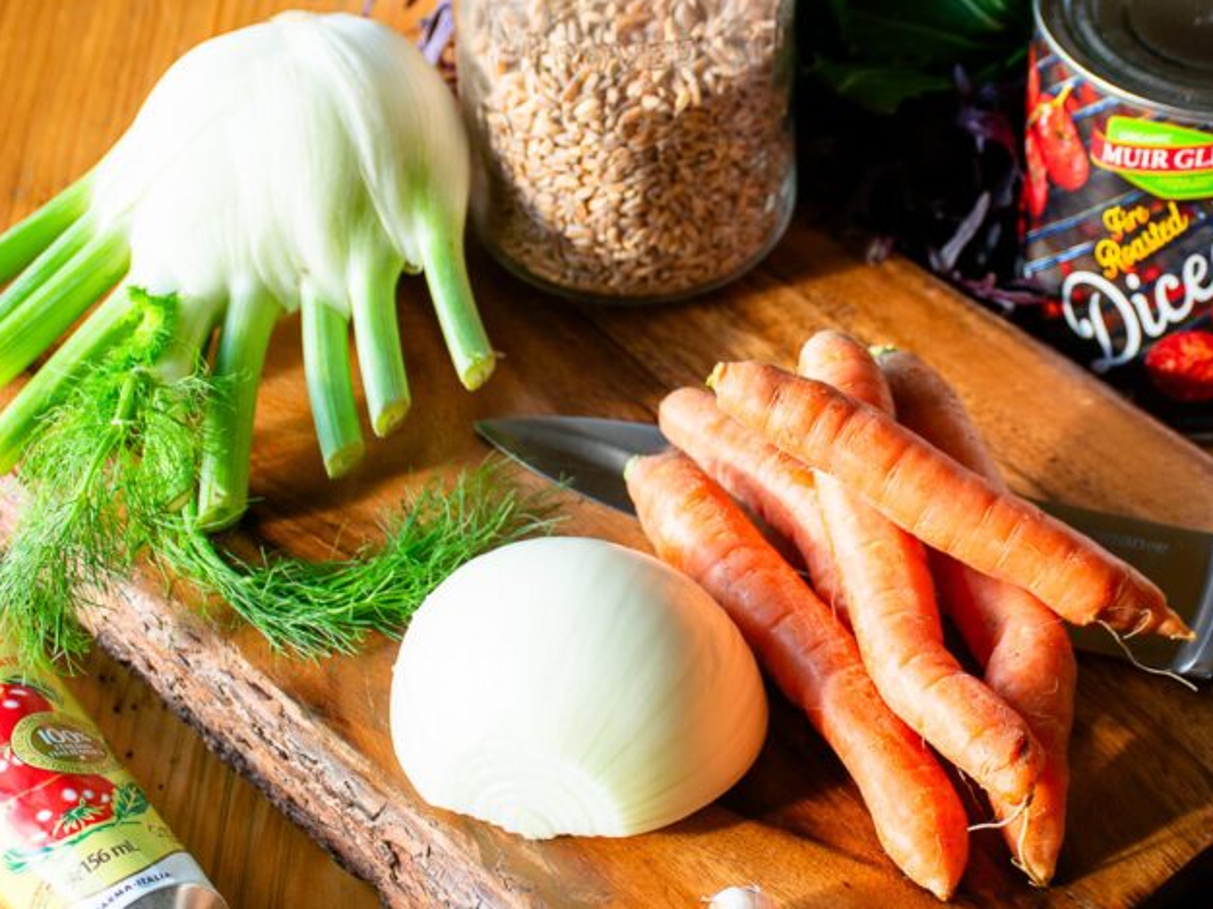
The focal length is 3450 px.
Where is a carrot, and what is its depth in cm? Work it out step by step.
Position in the image: (998, 613)
Opposite edges: (919, 359), (1051, 875)
Size in the image = √((1051 - 919)² + (875 - 359)²) = 533 px
Physical size ≈ 13.2 cm
Depth = focal length · physical size / size in the image = 3450 · 13.2 / 533 = 85.4 cm
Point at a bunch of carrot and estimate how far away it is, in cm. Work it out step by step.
Position in the image: (890, 588)
Opposite edges: (723, 365), (1060, 846)
Size in the image = √((1060 - 723)² + (846 - 365)²) = 587 px
Physical size ≈ 14.5 cm
Depth = focal length · physical size / size in the image = 3450 · 14.5 / 587 = 85.2 cm
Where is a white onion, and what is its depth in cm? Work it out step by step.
Position in the image: (572, 690)
Opposite edges: (394, 683), (762, 702)
Size in the image = √((762 - 394)² + (702 - 683)²) = 368 px
Physical size ≈ 8.7 cm
Depth = focal length · physical size / size in the image = 3450 · 8.7 / 368 = 81.6 cm
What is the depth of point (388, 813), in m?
0.835
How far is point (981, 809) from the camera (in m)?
0.838
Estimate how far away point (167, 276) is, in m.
0.922
